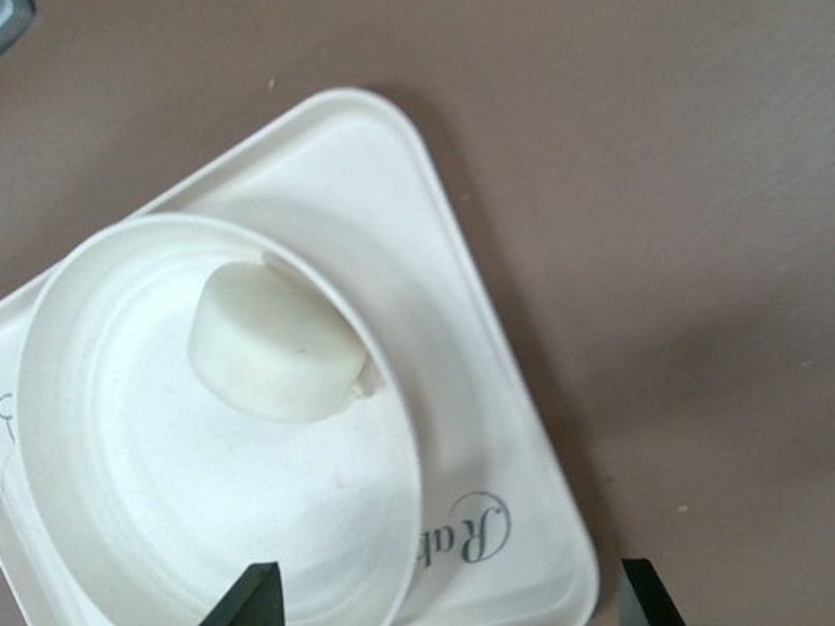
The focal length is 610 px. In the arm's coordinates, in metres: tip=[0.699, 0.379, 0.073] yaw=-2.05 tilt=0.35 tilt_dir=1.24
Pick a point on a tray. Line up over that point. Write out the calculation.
Tray: pixel (335, 181)
Spot straight below the gripper: (523, 482)
Offset right in the picture ≈ -0.072 m
Offset up in the picture ≈ 0.112 m
Picture right, in the arm's axes = (cos(yaw), sin(yaw)) = (cos(-2.05), sin(-2.05)) = (-0.461, -0.887)
Picture up, in the arm's axes = (-sin(yaw), cos(yaw)) = (0.887, -0.461)
Move = offset right × picture right + offset up × picture up = -0.072 × (-0.461, -0.887) + 0.112 × (0.887, -0.461) = (0.133, 0.012) m
Target = tip + move = (0.699, 0.379) + (0.133, 0.012) = (0.832, 0.391) m
Length of the move = √(0.133² + 0.012²) = 0.134 m
Lined up to begin with (within 0.02 m)? 0.134 ≥ 0.02, so no
